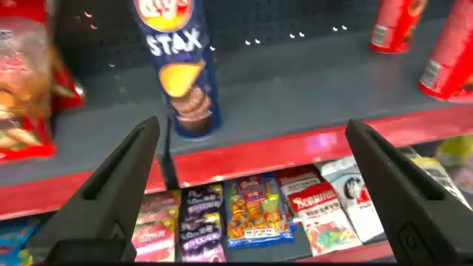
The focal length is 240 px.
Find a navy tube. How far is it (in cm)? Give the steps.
Location: (181, 70)
Opposite edges: (156, 70), (212, 60)
Size in pixels = sqrt((212 - 156)**2 + (70 - 60)**2) = 57 px
Actual size ~ 6.1 cm
Depth = focal length * actual size / size in pixels = 240 * 6.1 / 57 = 25.7 cm
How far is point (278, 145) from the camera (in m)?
0.303
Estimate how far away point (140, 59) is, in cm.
51.9
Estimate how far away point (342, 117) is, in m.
0.317
